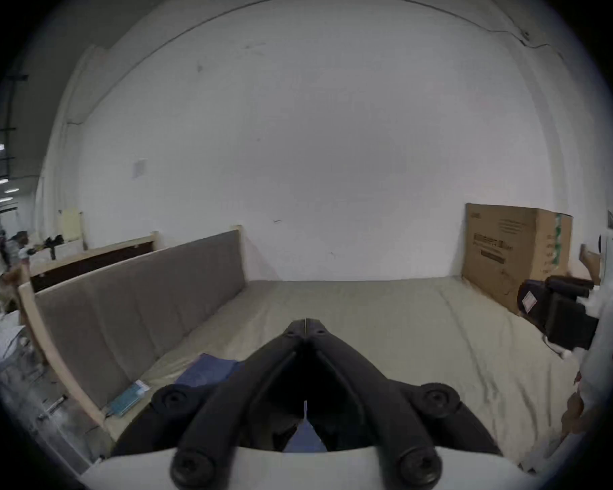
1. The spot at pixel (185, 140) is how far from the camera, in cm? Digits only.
113.3
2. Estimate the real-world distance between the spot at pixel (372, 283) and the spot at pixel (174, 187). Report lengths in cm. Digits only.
159.0
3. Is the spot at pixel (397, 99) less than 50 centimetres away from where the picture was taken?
nope
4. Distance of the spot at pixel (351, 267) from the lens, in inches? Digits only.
45.7
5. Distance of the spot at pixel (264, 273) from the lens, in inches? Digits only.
49.3
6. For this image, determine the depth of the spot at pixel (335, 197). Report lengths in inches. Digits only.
43.0
